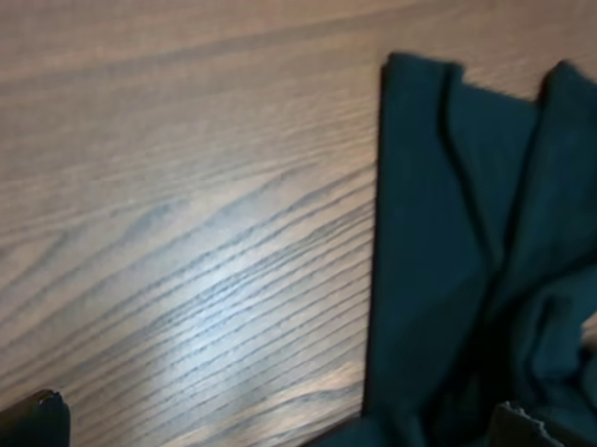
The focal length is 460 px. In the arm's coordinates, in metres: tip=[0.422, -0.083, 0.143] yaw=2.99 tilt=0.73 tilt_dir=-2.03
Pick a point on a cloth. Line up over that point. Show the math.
Cloth: pixel (493, 224)
Going straight down, the gripper lands at: (203, 385)
Gap right in the picture ≈ 0.190 m
Gap up in the picture ≈ 0.103 m
Picture right, in the arm's axes = (cos(yaw), sin(yaw)) = (cos(2.99), sin(2.99)) = (-0.989, 0.151)
Picture up, in the arm's axes = (-sin(yaw), cos(yaw)) = (-0.151, -0.989)
Move = gap right · picture right + gap up · picture up = 0.190 · (-0.989, 0.151) + 0.103 · (-0.151, -0.989) = (-0.203, -0.073) m
Goal = tip + move = (0.422, -0.083) + (-0.203, -0.073) = (0.219, -0.156) m
Distance to move = √((-0.203)² + (-0.073)²) = 0.216 m
Lined up before moving (within 0.02 m)? 0.216 ≥ 0.02, so no
